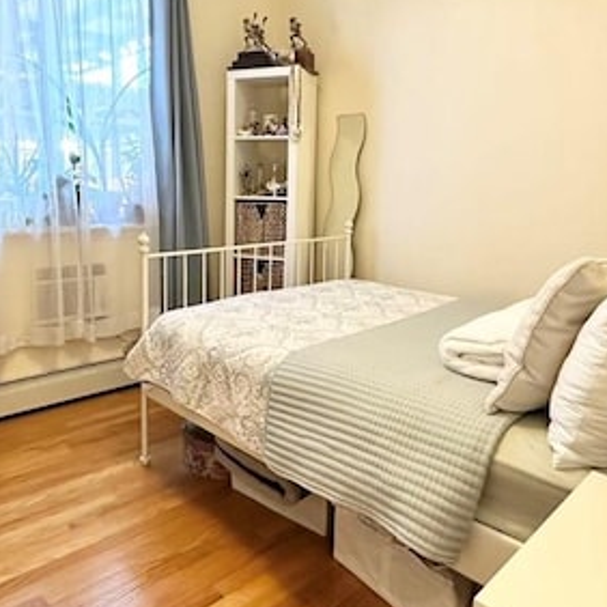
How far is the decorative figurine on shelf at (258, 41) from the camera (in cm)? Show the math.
Edge pixels: (255, 12), (255, 68)
True size: about 35.4 cm
Size in pixels = 68 - 12 = 56 px
Focal length: about 540 px
Depth = focal length * true size / size in pixels = 540 * 35.4 / 56 = 341.4 cm
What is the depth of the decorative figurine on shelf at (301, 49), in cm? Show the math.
Edge pixels: (292, 16), (315, 75)
True size: about 38.5 cm
Size in pixels = sqrt((315 - 292)^2 + (75 - 16)^2) = 63 px
Depth = focal length * true size / size in pixels = 540 * 38.5 / 63 = 330.0 cm
